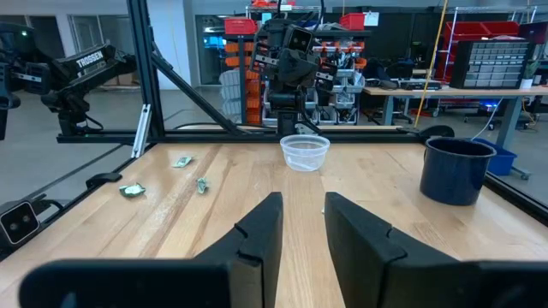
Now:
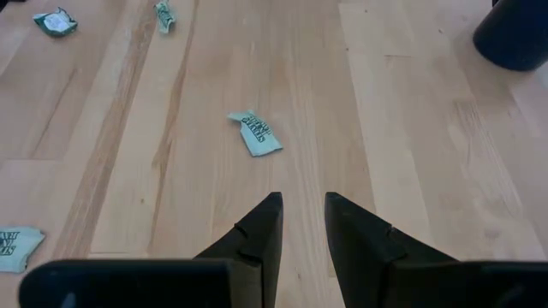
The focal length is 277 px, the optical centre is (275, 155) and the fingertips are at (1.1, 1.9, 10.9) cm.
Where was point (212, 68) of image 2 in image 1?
[230, 210]
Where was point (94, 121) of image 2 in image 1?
[142, 240]
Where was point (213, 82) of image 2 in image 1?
[230, 218]
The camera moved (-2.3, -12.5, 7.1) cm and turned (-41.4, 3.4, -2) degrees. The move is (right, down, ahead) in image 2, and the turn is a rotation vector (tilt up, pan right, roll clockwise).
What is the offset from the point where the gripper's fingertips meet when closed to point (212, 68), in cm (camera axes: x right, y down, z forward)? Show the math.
Same point in image 1: (230, 210)
Lens distortion: small
Without the rotation = (230, 210) rotated by (41.4, -3.4, 2) degrees = (207, -9)
Parallax in y = -9 - 68 = -77 px
Pixels from centre = -9 - 155 = -164 px
Depth = (focal length * move down - pixels from centre * move ahead) / parallax = (277 * (-12.5) - (-164) * 7.1) / (-77) = (-3462.5 - (-1164.4)) / (-77) = -2298.1 / (-77) = 29.8 cm
Right of the camera = (x - centre x) * depth / focal length = (212 - 275) * 29.8 / 277 = -6.8 cm
Down from the camera = (y - centre y) * depth / focal length = (68 - 155) * 29.8 / 277 = -9.4 cm
From the fingertips = (right, down, depth) - fingertips = (-6.8, -9.4, 29.8) - (1.1, 1.9, 10.9) = (-7.9, -11.3, 18.9) cm
Between the fingers? no
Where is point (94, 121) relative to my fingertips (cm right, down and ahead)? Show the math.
Same point in image 1: (142, 240)
Lens distortion: small
Without the rotation = (142, 240) rotated by (41.4, -3.4, 2) degrees = (113, 23)
Parallax in y = 23 - 121 = -98 px
Pixels from centre = 23 - 155 = -132 px
Depth = (focal length * move down - pixels from centre * move ahead) / parallax = (277 * (-12.5) - (-132) * 7.1) / (-98) = (-3462.5 - (-937.2)) / (-98) = -2525.3 / (-98) = 25.8 cm
Right of the camera: about -17.1 cm
Down from the camera: about -3.1 cm
From the fingertips = (right, down, depth) - fingertips = (-17.1, -3.1, 25.8) - (1.1, 1.9, 10.9) = (-18.2, -5.0, 14.9) cm
Between the fingers? no
